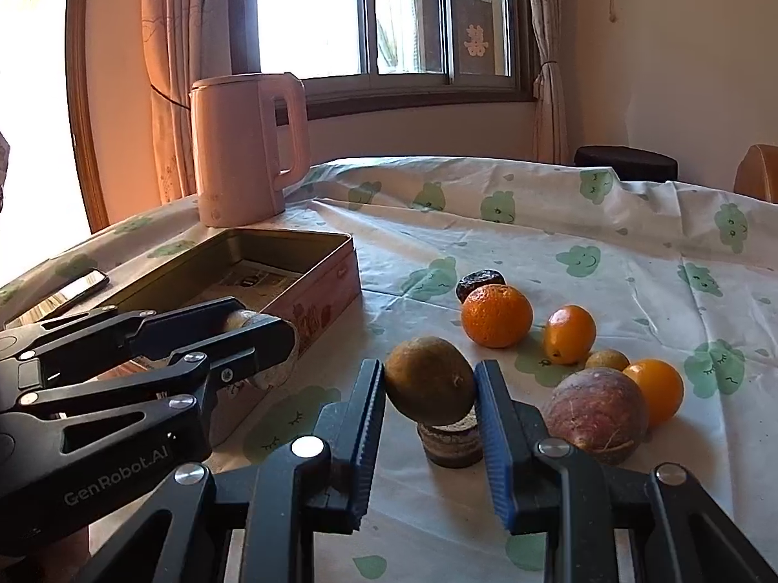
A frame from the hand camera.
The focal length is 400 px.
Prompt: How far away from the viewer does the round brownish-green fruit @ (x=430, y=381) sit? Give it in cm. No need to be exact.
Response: 11 cm

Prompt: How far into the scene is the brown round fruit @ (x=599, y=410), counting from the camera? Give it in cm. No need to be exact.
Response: 15 cm

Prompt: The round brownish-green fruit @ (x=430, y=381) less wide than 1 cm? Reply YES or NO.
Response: NO

